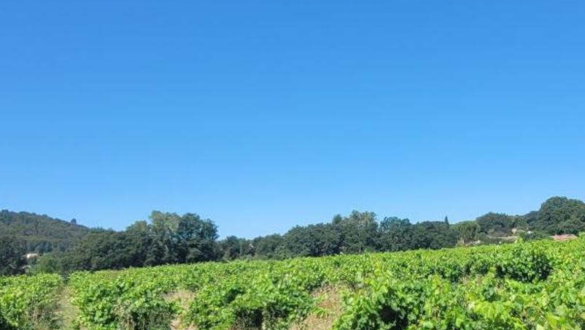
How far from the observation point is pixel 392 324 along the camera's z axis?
283 inches

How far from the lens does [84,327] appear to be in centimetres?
1765

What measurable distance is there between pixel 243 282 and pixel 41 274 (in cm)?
3792

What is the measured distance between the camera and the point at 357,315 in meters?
7.30

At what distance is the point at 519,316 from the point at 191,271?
113 ft

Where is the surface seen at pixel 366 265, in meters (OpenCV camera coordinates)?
(2.49, 3.26, 17.72)

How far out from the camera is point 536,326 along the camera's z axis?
15.5 ft

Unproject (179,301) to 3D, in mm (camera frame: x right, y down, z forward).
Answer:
(-2976, 3871, 16131)

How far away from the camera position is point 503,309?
510cm

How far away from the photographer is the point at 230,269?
114ft

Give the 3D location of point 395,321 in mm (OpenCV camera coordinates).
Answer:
(1404, 2083, 7219)

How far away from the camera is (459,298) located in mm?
6575

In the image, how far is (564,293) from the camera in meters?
4.98

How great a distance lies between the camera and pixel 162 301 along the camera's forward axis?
14.3 meters
